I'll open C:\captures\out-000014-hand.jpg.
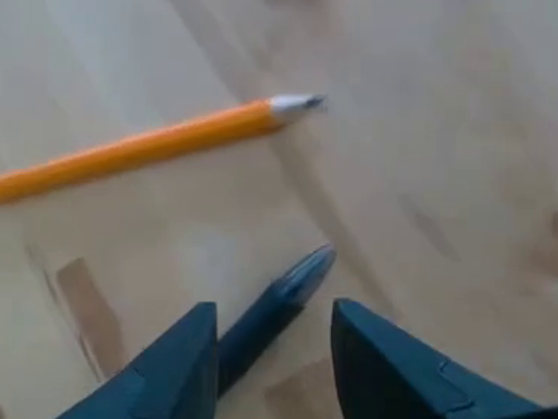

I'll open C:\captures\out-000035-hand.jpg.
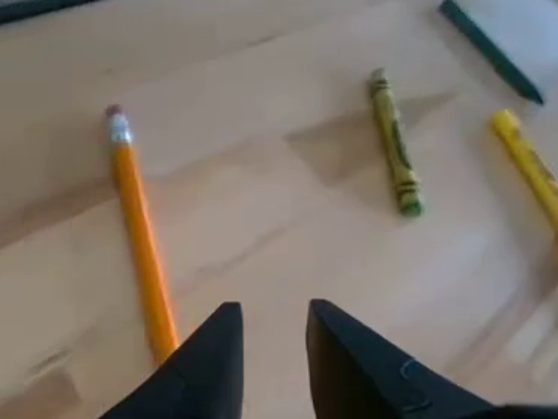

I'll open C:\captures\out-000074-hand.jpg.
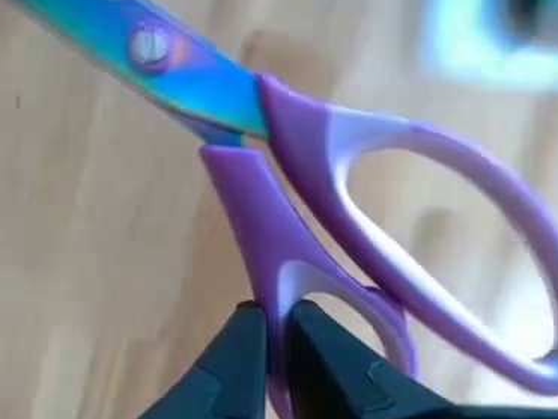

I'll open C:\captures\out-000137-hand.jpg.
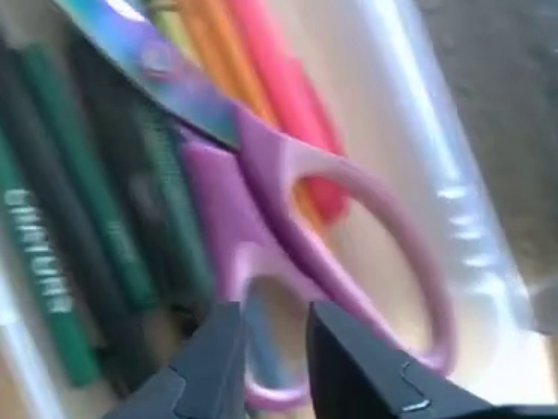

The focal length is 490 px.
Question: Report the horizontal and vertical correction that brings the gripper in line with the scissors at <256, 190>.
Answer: That's 0.2 cm left and 1.9 cm up.

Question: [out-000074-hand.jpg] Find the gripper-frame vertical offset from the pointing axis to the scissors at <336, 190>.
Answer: Shift 2.9 cm up to line up.

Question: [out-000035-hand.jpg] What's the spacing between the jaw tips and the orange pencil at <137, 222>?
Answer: Around 8.0 cm, I'd say.

